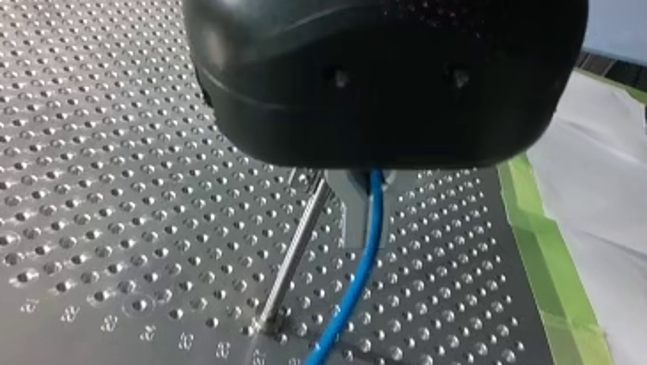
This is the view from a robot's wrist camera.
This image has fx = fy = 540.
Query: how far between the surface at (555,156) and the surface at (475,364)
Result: 34.6 centimeters
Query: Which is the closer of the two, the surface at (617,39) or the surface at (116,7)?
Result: the surface at (116,7)
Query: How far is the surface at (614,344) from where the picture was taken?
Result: 38.9 centimeters
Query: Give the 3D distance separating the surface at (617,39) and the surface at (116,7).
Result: 79.0 centimeters
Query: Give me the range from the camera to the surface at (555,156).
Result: 60.2 centimeters
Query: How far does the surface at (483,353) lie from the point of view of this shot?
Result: 34.4 centimeters
